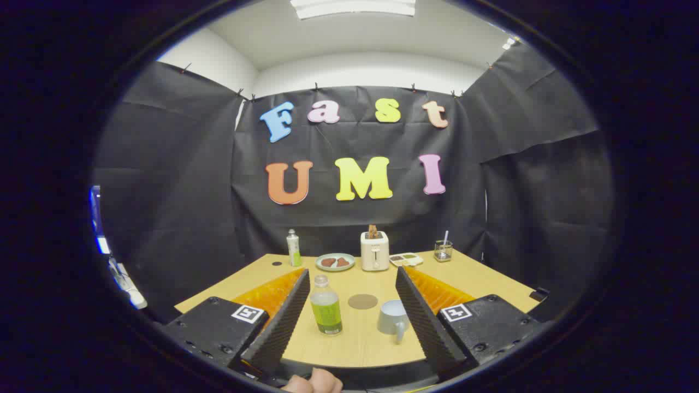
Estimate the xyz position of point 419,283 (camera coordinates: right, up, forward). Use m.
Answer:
(0.048, -0.071, 0.112)

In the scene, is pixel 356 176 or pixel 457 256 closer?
pixel 457 256

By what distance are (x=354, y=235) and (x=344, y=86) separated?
4.286 ft

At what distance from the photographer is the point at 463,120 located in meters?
1.087

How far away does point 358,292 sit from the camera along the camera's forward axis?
1.764 feet

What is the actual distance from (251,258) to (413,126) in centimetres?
158.3

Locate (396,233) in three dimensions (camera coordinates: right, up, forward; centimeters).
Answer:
(26.9, -24.7, 108.3)

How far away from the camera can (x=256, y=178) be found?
1050 millimetres

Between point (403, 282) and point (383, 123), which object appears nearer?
point (403, 282)

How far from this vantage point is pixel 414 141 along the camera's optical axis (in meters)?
1.118

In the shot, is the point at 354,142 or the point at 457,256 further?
the point at 354,142

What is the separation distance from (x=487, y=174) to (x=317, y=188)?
3.988 ft

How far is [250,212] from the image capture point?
101.4 cm

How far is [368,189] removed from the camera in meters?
1.108

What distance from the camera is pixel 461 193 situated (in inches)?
42.96

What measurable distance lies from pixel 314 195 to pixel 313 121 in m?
0.611

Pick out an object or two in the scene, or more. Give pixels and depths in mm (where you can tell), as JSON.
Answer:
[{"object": "plate", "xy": [335, 263], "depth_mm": 821}, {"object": "round brown coaster", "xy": [363, 301], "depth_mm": 479}, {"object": "cup", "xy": [393, 318], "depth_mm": 299}, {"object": "glass", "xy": [443, 250]}, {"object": "small tray", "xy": [407, 258], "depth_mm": 827}, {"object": "wooden table", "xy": [492, 281]}]

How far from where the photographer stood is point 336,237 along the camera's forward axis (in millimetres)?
1065
